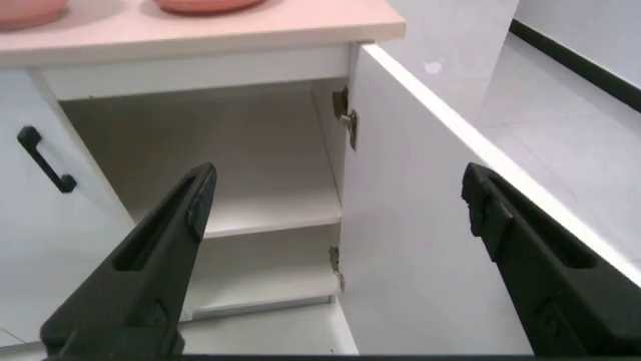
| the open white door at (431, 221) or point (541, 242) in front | point (541, 242) |
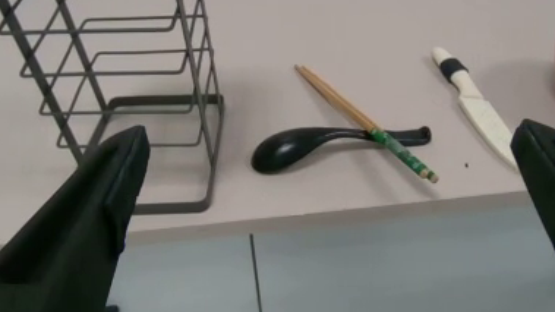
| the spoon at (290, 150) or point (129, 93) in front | spoon at (290, 150) |
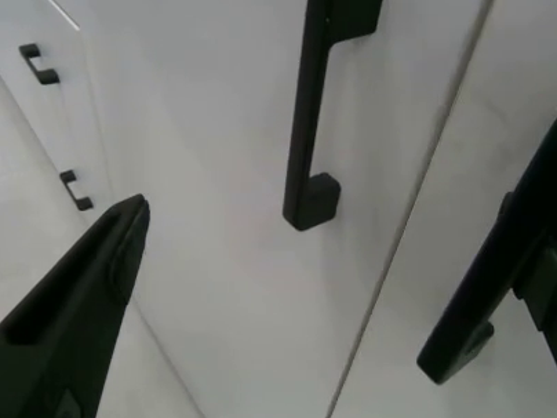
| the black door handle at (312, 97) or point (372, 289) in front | black door handle at (312, 97) |
